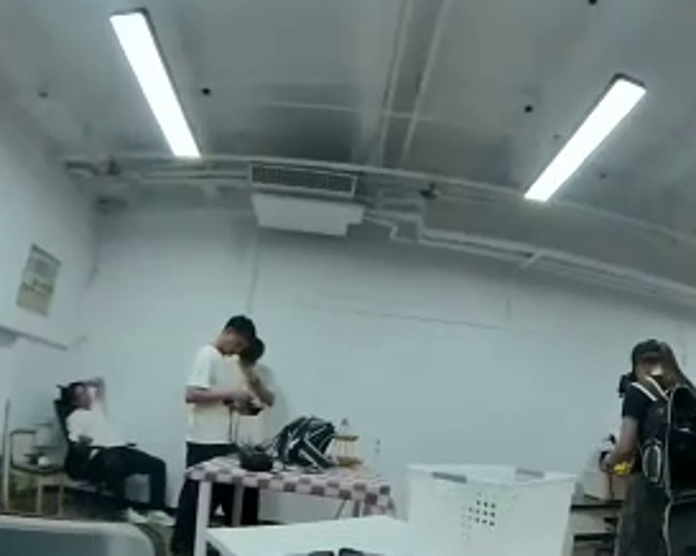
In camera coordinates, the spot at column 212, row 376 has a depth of 2.25 m.
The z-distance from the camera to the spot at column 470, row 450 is 3.12 m.
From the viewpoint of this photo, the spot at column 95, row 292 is 3.43 m away.
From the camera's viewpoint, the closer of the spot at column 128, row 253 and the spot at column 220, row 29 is the spot at column 220, row 29.
